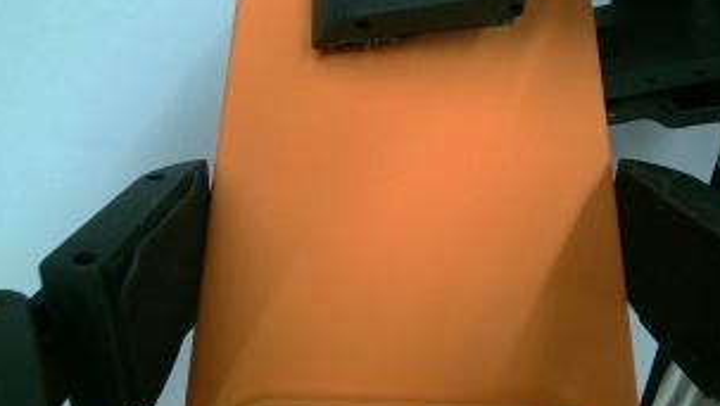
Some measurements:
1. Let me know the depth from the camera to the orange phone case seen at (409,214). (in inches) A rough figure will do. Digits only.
3
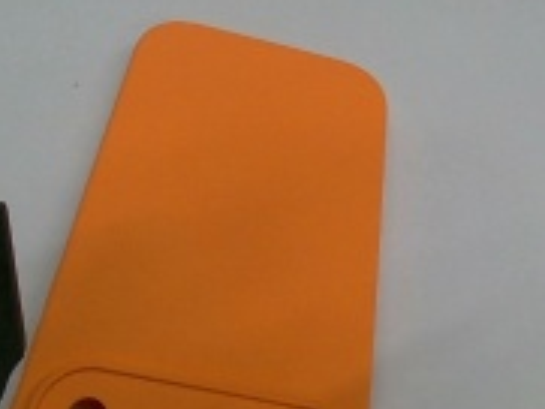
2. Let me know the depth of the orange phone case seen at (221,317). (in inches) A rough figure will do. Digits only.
6
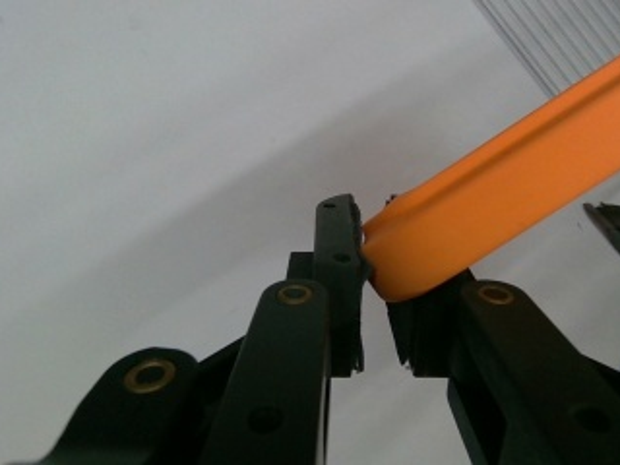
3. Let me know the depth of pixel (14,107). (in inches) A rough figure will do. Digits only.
9
